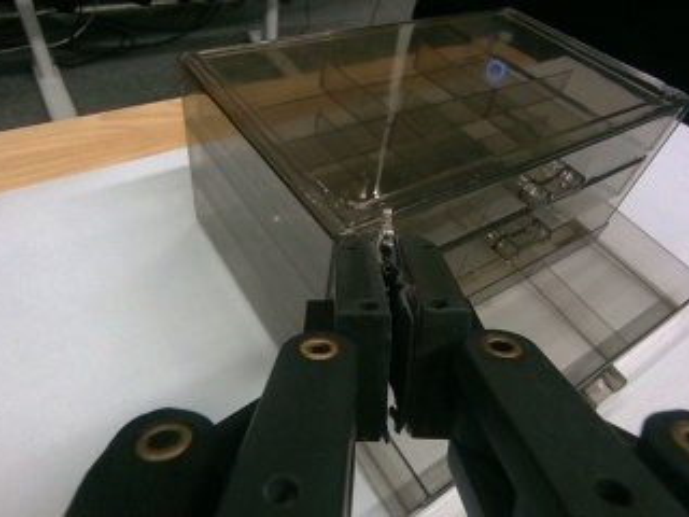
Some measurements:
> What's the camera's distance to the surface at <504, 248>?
The camera sees the surface at <504, 248> at a depth of 23.0 cm.
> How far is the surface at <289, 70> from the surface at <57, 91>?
The distance separating the surface at <289, 70> and the surface at <57, 91> is roughly 144.7 cm.
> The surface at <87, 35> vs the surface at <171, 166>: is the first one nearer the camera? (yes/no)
no
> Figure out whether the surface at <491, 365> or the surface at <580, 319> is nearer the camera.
In the comparison between the surface at <580, 319> and the surface at <491, 365>, the closer to the camera is the surface at <491, 365>.
